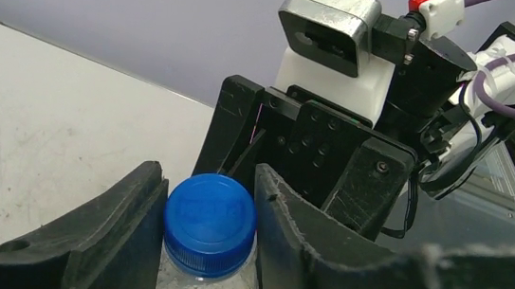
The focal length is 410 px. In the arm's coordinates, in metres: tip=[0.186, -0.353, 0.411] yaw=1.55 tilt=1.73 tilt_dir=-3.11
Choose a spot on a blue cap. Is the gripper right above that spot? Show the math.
Blue cap: pixel (209, 213)
Where the gripper would land: below the image
Gap right in the image ≈ 0.000 m
Gap up in the image ≈ -0.025 m, ignoring height (the point only appears above the landing spot because of the viewpoint)
Image right, in the arm's axes = (cos(yaw), sin(yaw)) = (cos(1.55), sin(1.55)) = (0.021, 1.000)
Image up, in the arm's axes = (-sin(yaw), cos(yaw)) = (-1.000, 0.021)
Move = gap right × image right + gap up × image up = 0.000 × (0.021, 1.000) + (-0.025) × (-1.000, 0.021) = (0.025, -0.001) m
Goal = tip + move = (0.186, -0.353) + (0.025, -0.001) = (0.211, -0.354) m
Distance to move = √(0.025² + (-0.001)²) = 0.025 m
Lined up (within 0.02 m)? 0.025 ≥ 0.02, so no
